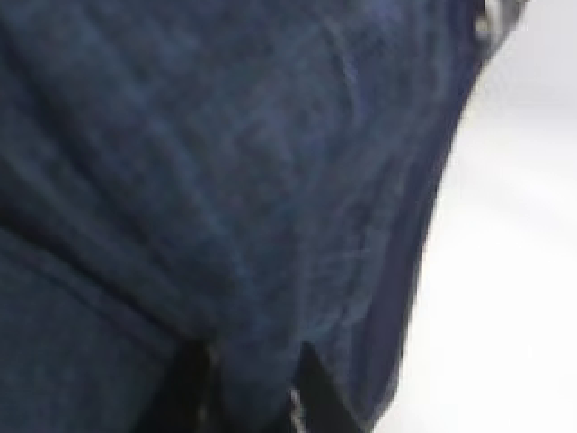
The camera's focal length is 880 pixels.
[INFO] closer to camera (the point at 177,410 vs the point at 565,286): The point at 177,410.
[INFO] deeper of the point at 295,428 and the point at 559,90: The point at 559,90.
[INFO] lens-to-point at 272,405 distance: 3.8 inches.
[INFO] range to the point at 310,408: 3.8 inches.
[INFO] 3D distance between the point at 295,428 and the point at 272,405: 0.2 inches.
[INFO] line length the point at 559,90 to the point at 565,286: 2.5 inches.
